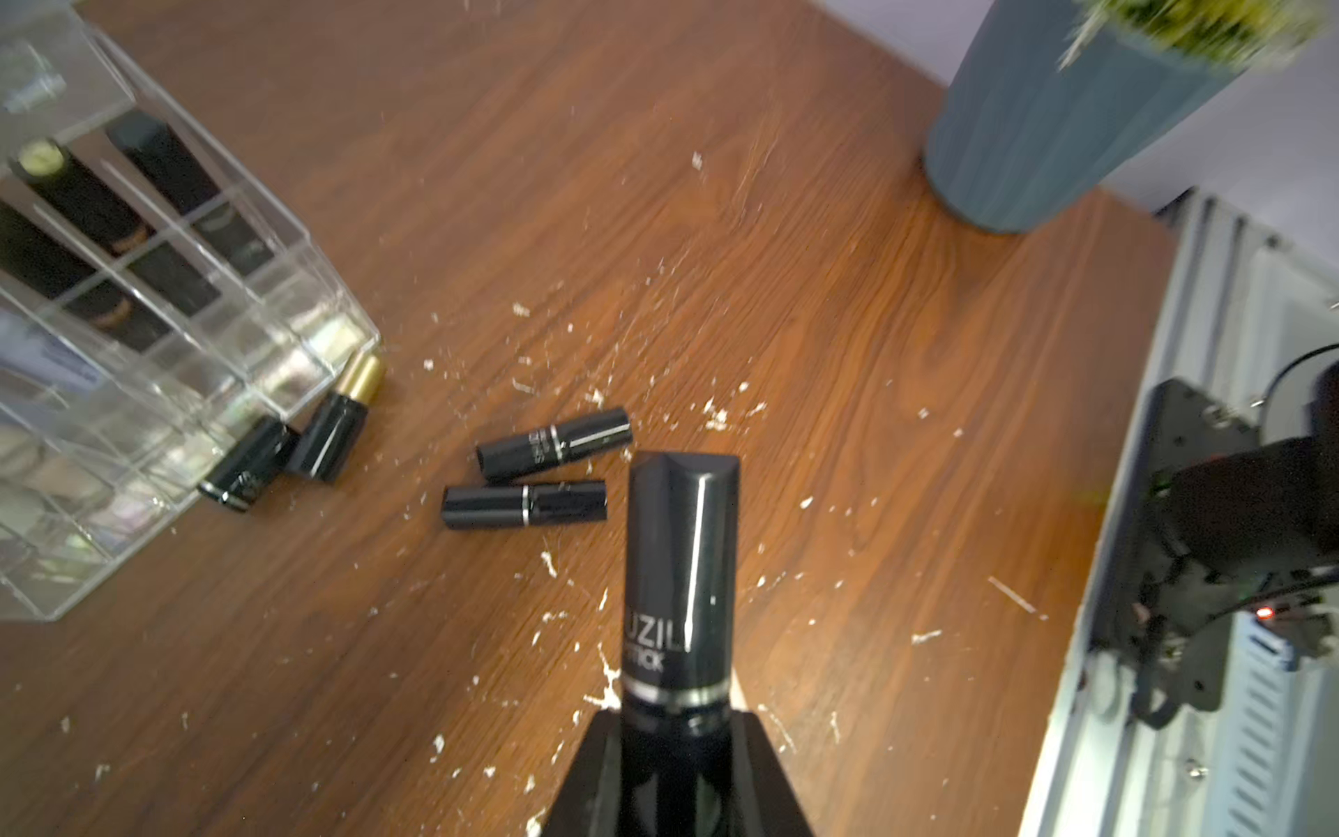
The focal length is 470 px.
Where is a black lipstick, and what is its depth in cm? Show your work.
Location: (523, 455)
Edges: (480, 466), (630, 424)
Size in the image = √((630 − 480)² + (466 − 424)²) = 156 px
Physical size ≈ 7.4 cm
Distance from the camera = focal length × physical size / size in the image = 470 × 7.4 / 156 = 22.3 cm
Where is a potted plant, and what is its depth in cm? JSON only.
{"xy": [1076, 79], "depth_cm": 24.5}
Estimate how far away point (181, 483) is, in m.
0.213
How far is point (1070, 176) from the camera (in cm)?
28.8
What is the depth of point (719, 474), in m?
0.080
